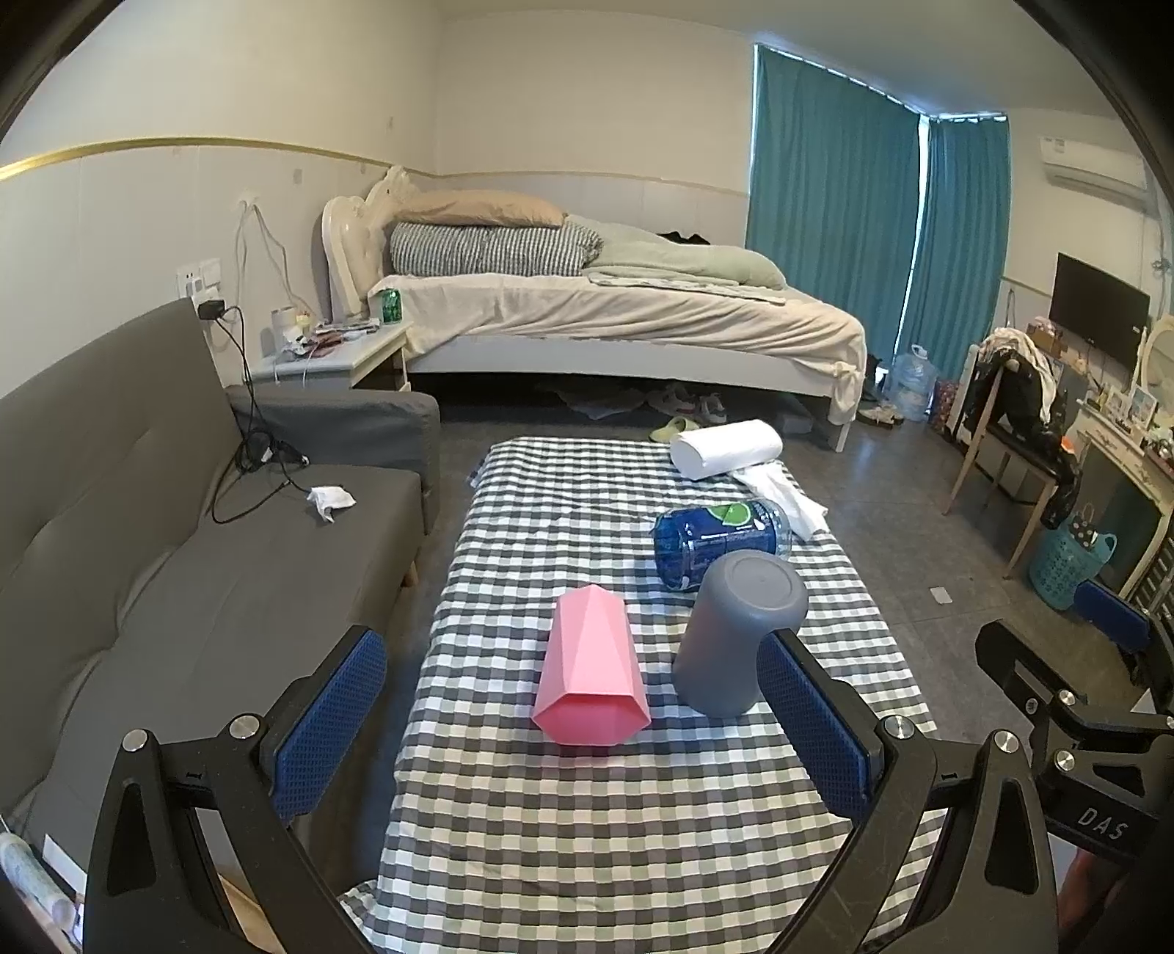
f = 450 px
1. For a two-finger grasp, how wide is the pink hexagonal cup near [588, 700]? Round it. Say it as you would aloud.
Six centimetres.
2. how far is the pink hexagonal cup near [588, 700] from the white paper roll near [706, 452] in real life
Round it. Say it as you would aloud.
Thirty-five centimetres.
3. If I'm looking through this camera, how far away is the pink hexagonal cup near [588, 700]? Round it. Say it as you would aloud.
Twenty-three centimetres.
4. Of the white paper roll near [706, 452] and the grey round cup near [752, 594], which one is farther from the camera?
The white paper roll.
